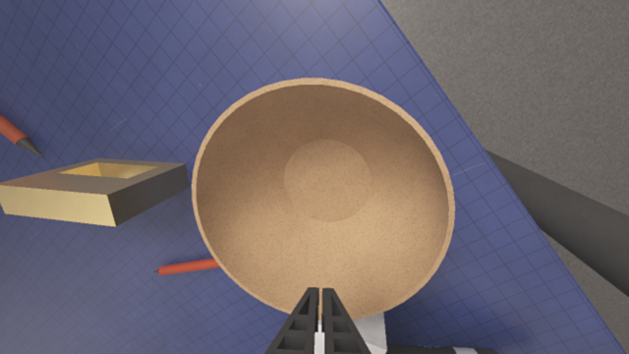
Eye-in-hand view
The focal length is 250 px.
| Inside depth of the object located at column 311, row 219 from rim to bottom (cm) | 5.6 |
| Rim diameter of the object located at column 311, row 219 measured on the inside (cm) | 13.3 |
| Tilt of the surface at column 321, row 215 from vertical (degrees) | 89 |
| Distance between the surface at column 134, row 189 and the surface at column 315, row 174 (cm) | 12.0 |
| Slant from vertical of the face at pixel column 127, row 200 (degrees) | 0 |
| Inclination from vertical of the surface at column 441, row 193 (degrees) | 9 |
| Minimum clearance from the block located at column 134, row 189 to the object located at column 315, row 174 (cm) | 5.0 |
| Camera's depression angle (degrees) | 69 |
